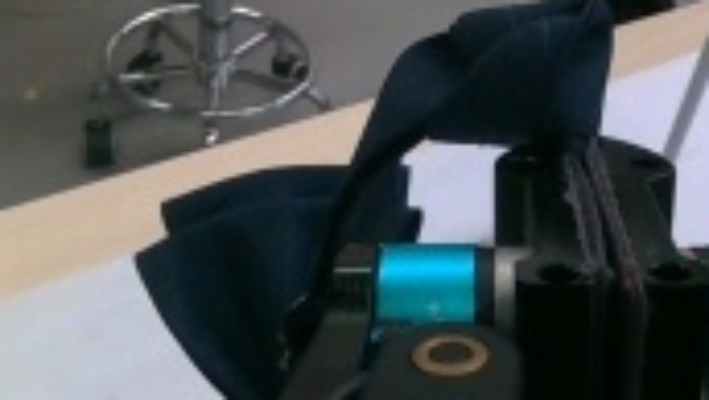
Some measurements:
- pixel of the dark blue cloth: column 509, row 80
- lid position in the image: Not visible
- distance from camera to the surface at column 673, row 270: 3.2 in
